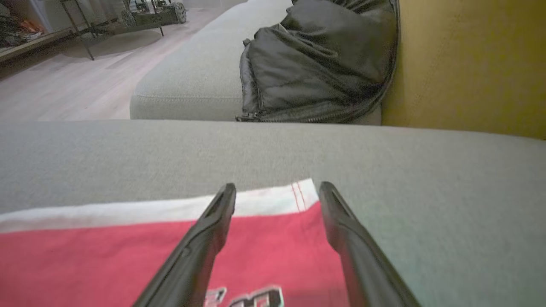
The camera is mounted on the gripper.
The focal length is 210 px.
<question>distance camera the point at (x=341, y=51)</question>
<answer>about 14 inches</answer>
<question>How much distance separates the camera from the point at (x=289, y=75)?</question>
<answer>about 14 inches</answer>
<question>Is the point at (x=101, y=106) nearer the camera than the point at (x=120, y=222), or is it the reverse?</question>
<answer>the point at (x=120, y=222)</answer>
